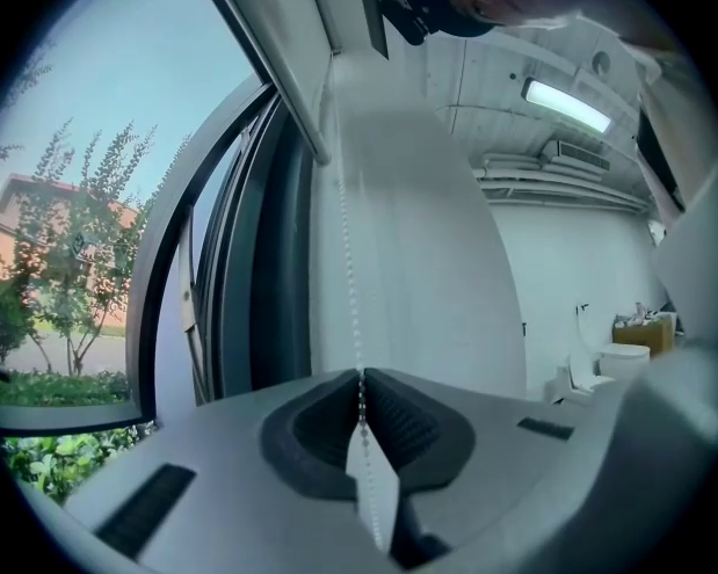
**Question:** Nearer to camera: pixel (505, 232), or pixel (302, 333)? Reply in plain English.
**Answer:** Closer: pixel (302, 333)

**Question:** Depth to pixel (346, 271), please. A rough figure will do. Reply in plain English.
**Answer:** Pixel (346, 271) sits about 19 centimetres away.

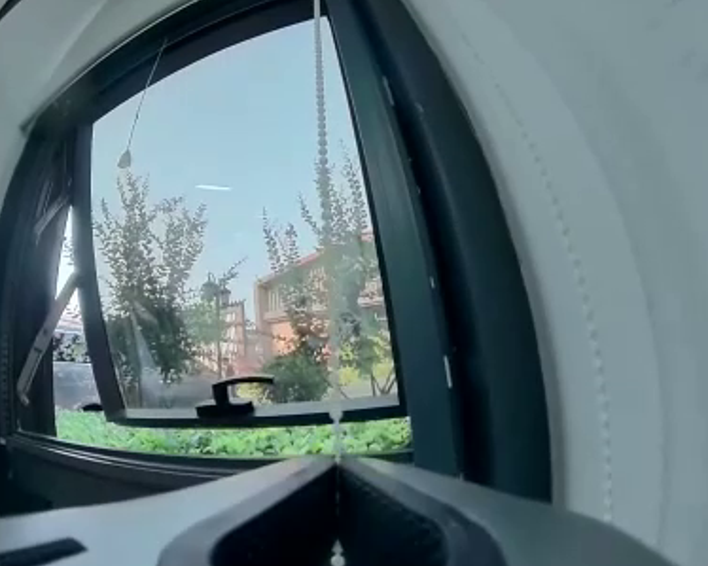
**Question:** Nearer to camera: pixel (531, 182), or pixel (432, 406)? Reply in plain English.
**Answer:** Closer: pixel (531, 182)

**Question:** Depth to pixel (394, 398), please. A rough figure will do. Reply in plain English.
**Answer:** Pixel (394, 398) sits about 42 centimetres away.

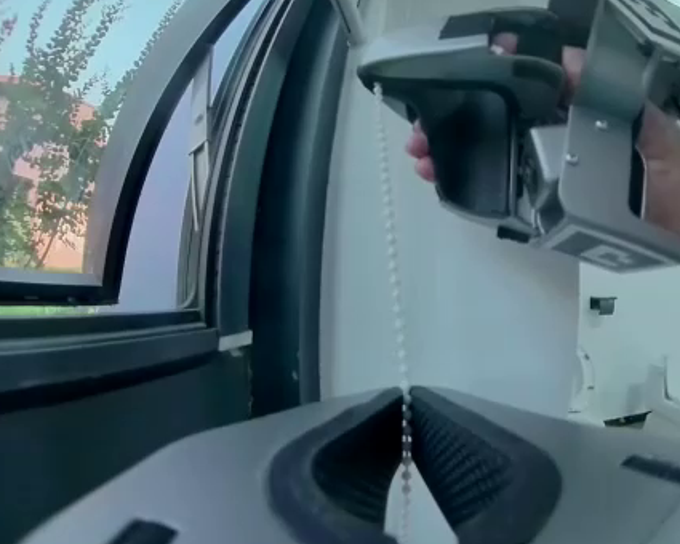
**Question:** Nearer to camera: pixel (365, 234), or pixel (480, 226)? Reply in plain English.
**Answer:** Closer: pixel (480, 226)

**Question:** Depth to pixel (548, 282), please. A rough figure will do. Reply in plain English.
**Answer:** Pixel (548, 282) sits about 15 centimetres away.

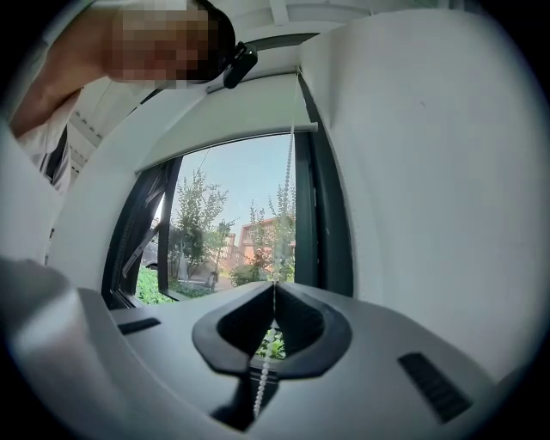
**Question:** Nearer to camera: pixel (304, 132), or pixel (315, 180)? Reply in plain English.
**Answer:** Closer: pixel (315, 180)

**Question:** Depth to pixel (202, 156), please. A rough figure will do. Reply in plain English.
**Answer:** Pixel (202, 156) sits about 57 centimetres away.

